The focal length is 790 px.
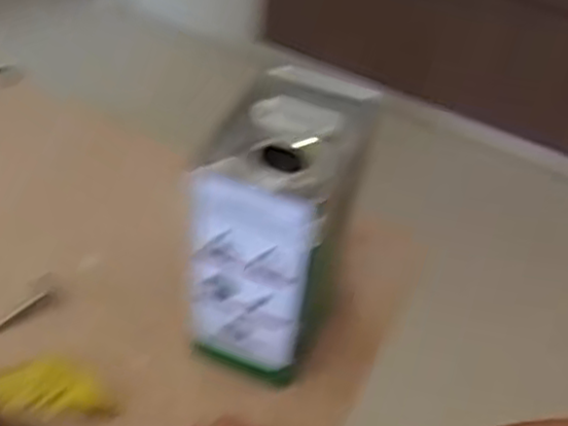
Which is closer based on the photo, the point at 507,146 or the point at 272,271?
the point at 272,271

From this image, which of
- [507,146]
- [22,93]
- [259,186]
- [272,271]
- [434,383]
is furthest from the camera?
[507,146]

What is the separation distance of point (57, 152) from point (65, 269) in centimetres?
15.8

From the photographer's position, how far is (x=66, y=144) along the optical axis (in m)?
0.841

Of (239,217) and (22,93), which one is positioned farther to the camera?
(22,93)

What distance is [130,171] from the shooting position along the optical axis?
33.13 inches

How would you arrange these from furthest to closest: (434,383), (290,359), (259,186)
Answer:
(434,383) → (290,359) → (259,186)

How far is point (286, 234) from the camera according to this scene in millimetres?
578

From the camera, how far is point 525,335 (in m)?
1.688

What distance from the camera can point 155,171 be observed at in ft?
2.750

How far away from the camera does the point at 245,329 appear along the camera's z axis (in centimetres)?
65.9

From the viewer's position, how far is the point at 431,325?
1.642 metres

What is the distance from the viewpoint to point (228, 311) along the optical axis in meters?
0.651

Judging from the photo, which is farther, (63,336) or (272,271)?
(63,336)

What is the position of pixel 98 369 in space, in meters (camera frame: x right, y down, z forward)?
(-0.168, 0.142, 0.712)

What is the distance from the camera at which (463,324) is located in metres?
1.635

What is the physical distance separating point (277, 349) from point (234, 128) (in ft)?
0.627

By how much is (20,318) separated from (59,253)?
0.234 feet

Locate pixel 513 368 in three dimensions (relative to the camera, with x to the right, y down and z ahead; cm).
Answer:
(50.1, 33.9, 172.3)

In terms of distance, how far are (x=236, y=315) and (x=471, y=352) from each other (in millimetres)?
1138

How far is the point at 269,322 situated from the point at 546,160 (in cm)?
167.0

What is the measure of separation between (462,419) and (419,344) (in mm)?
240

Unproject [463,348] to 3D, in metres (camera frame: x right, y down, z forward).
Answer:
(0.379, 0.286, 1.670)
